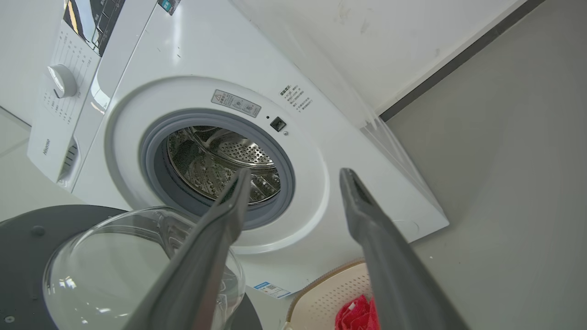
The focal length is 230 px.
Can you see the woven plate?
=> No
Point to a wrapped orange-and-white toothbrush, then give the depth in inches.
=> This photo doesn't show any wrapped orange-and-white toothbrush.
Find the drum and give the pixel.
=> (x=216, y=156)
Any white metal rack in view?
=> No
